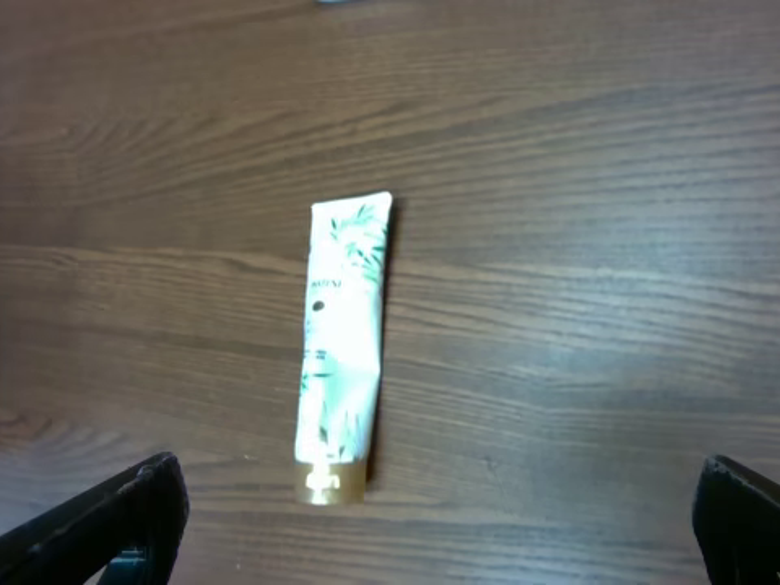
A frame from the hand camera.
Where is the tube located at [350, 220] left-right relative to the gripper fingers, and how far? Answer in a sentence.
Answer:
The left/right gap between the gripper fingers and the tube measures 6.4 cm left.
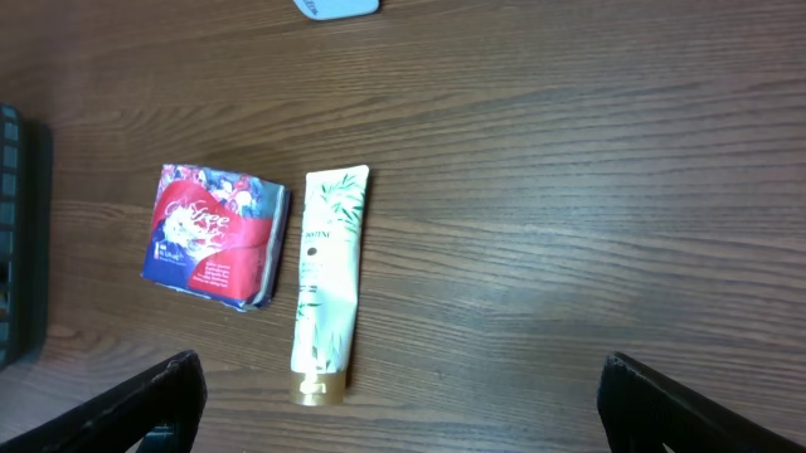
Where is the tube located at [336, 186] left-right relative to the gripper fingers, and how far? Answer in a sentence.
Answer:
The left/right gap between the gripper fingers and the tube measures 6.0 cm left.
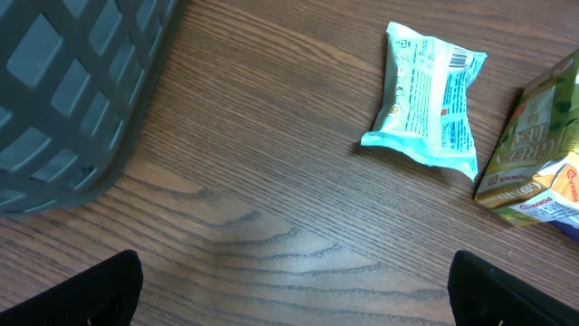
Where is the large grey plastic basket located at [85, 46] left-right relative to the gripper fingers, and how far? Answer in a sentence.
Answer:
The left/right gap between the gripper fingers and the large grey plastic basket measures 8.6 cm left.
